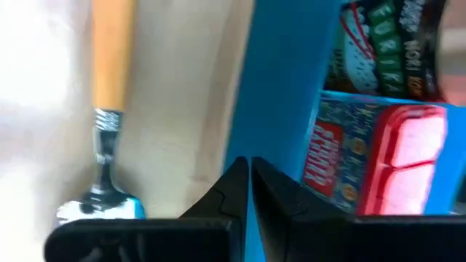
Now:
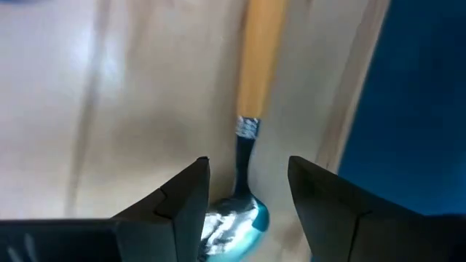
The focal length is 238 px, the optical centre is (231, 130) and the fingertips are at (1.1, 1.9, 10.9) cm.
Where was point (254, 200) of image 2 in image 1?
[122, 193]
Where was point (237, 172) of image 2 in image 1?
[98, 166]
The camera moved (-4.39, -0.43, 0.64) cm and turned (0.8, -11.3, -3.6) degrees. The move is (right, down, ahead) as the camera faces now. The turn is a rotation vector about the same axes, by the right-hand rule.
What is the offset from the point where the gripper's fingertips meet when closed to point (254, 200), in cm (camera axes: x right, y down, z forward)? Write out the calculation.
Match in image 1: (122, 193)
Lens distortion: small
Without the rotation = (122, 193) rotated by (-0.8, 11.3, 3.6) degrees = (171, 187)
Parallax in x = 171 - 254 = -83 px
Pixels from centre = 171 - 231 = -60 px
Depth = (focal length · move right - pixels from centre · move ahead) / parallax = (238 · (-4.39) - (-60) · 0.64) / (-83) = (-1044.82 - (-38.4)) / (-83) = -1006.42 / (-83) = 12.1 cm
Right of the camera = (x - centre x) · depth / focal length = (254 - 231) · 12.1 / 238 = 1.2 cm
Down from the camera = (y - centre y) · depth / focal length = (200 - 130) · 12.1 / 238 = 3.6 cm
Offset = (right, down, depth) - fingertips = (1.2, 3.6, 12.1) - (1.1, 1.9, 10.9) = (0.1, 1.7, 1.2) cm
Between the fingers? no
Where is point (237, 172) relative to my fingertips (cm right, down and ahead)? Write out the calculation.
Match in image 1: (98, 166)
Lens distortion: small
Without the rotation = (98, 166) rotated by (-0.8, 11.3, 3.6) degrees = (152, 160)
Parallax in x = 152 - 237 = -85 px
Pixels from centre = 152 - 231 = -79 px
Depth = (focal length · move right - pixels from centre · move ahead) / parallax = (238 · (-4.39) - (-79) · 0.64) / (-85) = (-1044.82 - (-50.56)) / (-85) = -994.26 / (-85) = 11.7 cm
Right of the camera = (x - centre x) · depth / focal length = (237 - 231) · 11.7 / 238 = 0.3 cm
Down from the camera = (y - centre y) · depth / focal length = (172 - 130) · 11.7 / 238 = 2.1 cm
Offset = (right, down, depth) - fingertips = (0.3, 2.1, 11.7) - (1.1, 1.9, 10.9) = (-0.8, 0.2, 0.8) cm
Between the fingers? maybe
